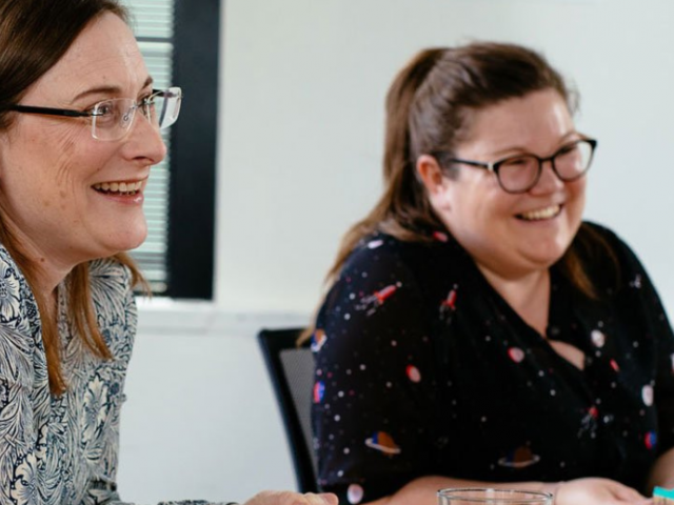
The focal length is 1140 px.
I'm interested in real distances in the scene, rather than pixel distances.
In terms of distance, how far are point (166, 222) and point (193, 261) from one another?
12cm

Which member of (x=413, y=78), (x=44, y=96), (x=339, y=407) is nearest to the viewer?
(x=44, y=96)

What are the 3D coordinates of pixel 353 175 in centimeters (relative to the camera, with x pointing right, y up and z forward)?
(4, 19, 279)

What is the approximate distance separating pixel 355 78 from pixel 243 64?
27cm

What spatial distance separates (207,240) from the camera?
9.67 feet

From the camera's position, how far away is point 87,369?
4.93 ft

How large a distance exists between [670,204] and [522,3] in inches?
24.0

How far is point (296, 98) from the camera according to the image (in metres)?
2.78

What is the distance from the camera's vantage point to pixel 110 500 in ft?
5.08

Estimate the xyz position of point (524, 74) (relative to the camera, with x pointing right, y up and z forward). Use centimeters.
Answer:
(32, 31, 195)

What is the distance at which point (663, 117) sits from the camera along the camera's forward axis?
278 centimetres

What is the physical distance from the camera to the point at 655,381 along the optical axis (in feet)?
6.66

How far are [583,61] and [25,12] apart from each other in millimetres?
1778

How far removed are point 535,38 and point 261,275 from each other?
89 centimetres

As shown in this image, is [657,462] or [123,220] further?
[657,462]

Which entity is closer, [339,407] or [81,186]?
[81,186]

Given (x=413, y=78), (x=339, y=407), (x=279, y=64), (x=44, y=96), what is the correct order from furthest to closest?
(x=279, y=64), (x=413, y=78), (x=339, y=407), (x=44, y=96)

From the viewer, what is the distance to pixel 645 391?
195 cm

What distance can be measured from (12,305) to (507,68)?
1081mm

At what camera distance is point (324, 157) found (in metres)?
2.78

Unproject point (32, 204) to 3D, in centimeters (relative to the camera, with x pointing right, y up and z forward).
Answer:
(-35, 5, 131)

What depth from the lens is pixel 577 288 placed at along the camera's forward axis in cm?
201

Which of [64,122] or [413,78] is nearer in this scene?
[64,122]
